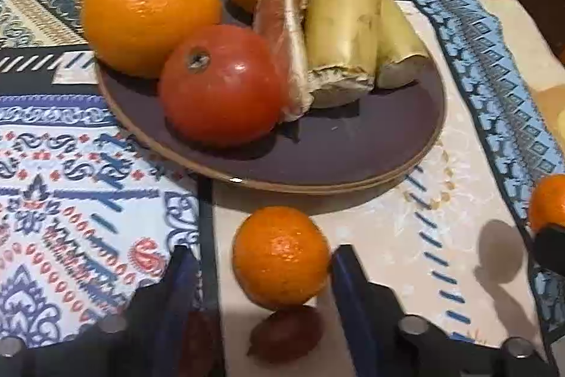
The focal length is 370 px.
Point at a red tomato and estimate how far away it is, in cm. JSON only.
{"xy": [220, 85], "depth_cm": 12.3}
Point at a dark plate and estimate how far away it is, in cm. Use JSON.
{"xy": [362, 144], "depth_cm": 17.1}
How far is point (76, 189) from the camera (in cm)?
14.5
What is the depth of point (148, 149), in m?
0.159
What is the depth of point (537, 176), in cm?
19.3
